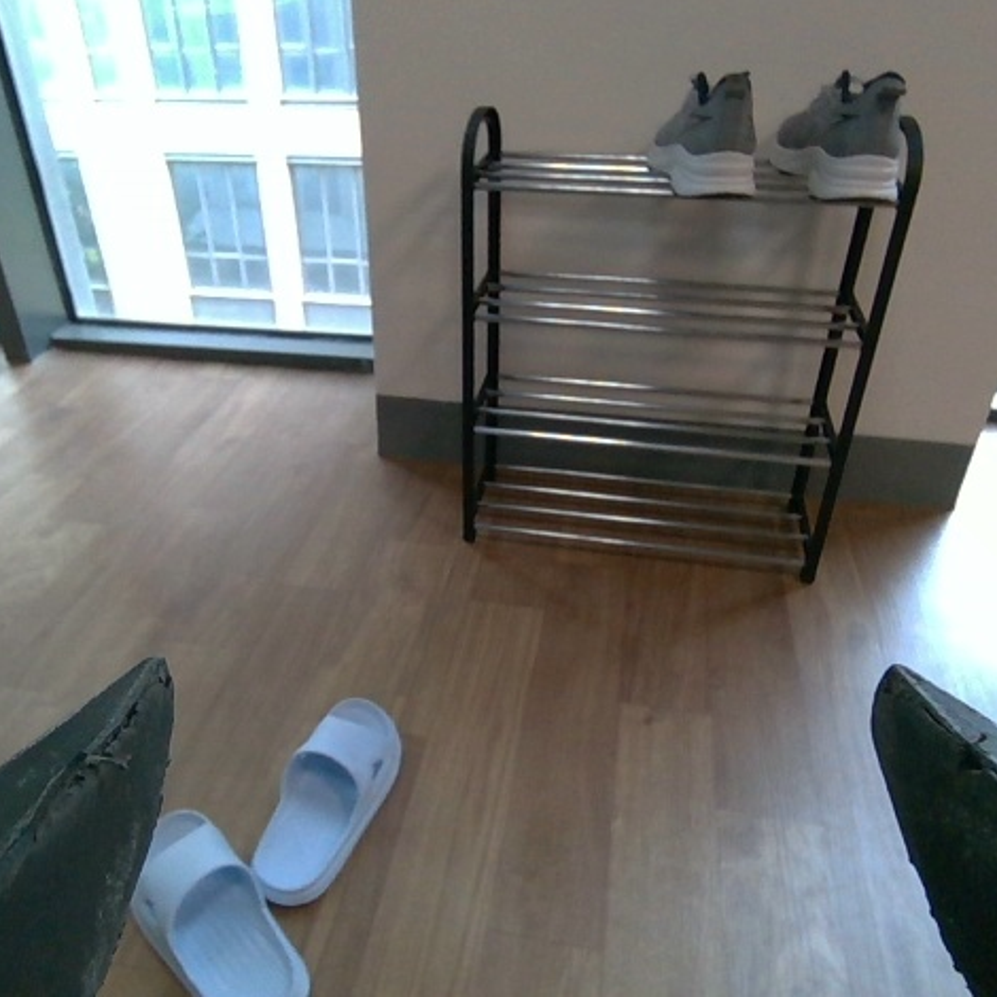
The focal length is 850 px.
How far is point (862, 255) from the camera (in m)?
1.033
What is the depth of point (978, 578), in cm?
104.6
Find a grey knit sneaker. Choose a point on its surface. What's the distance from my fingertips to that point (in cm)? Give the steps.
Where the fingertips would meet: at (520, 687), depth: about 10.0 cm
Grey knit sneaker: at (701, 149), depth: about 83.1 cm
Forward = object depth - fingertip depth = 83.1 - 10.0 = 73.1 cm
Right of the fingertips: about 23.6 cm
Down from the fingertips: about -36.7 cm
Distance = sqrt(forward^2 + right^2 + down^2) = sqrt(73.1^2 + 23.6^2 + (-36.7)^2) = 85.1 cm
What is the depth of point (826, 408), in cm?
114.0
